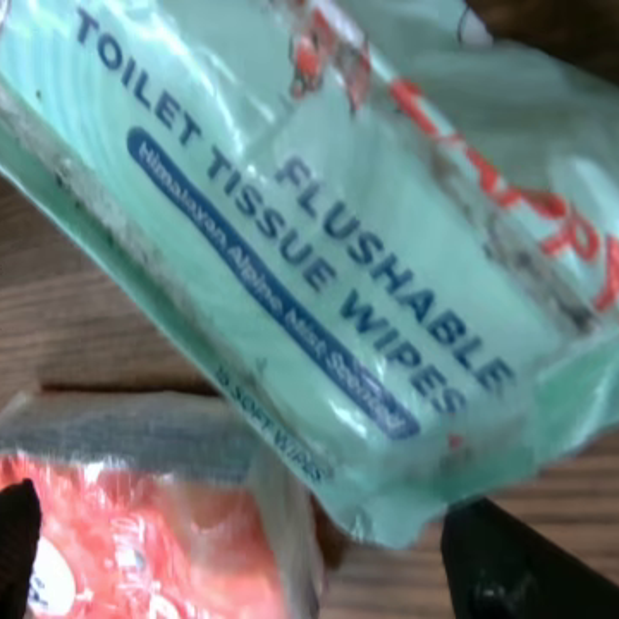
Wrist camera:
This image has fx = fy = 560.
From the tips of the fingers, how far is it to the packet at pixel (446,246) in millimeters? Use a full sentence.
The packet at pixel (446,246) lies roughly 60 mm from the fingertips.
